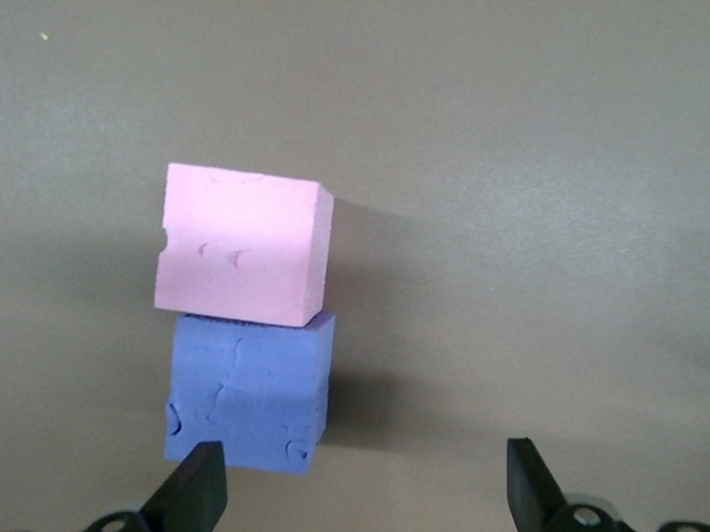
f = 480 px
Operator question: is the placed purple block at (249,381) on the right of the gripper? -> No
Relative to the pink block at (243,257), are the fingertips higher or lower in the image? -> Lower
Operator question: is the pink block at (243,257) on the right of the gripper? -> No
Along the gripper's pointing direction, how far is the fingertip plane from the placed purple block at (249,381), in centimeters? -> 3.6 cm
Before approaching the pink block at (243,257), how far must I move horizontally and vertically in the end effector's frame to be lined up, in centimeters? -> 5.2 cm left; 6.1 cm up
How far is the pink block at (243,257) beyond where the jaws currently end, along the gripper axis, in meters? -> 0.039 m
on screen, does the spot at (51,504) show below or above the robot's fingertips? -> Below
